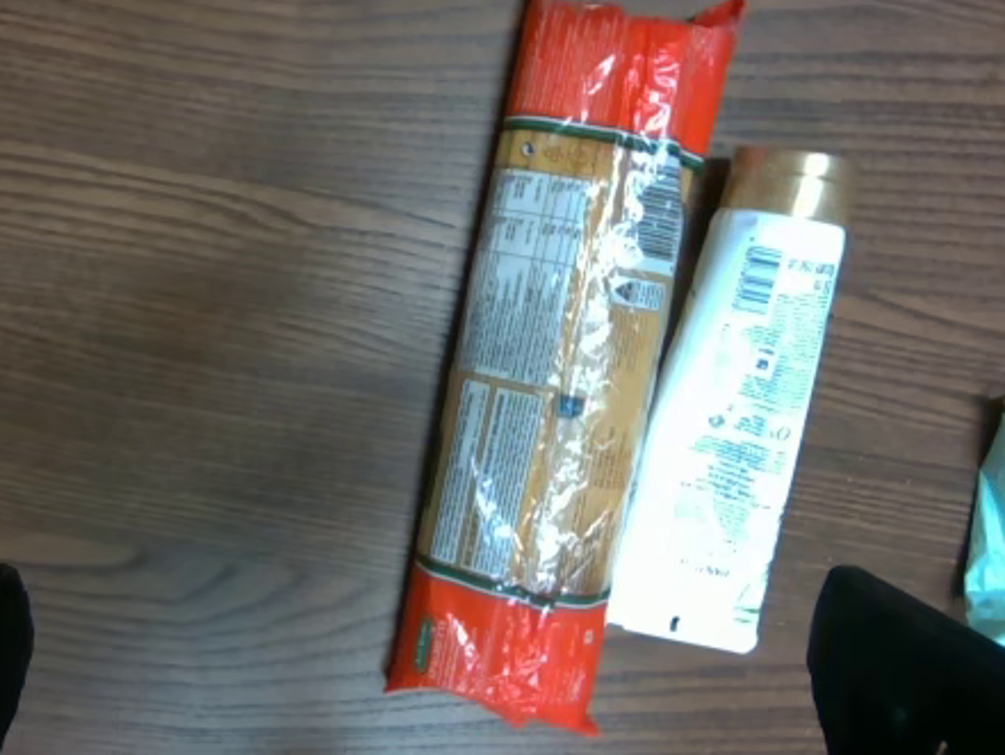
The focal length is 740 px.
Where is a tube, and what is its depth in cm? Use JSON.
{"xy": [730, 411], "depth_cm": 29.9}
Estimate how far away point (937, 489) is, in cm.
34.0
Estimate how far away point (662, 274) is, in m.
0.287
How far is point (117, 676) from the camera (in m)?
0.328
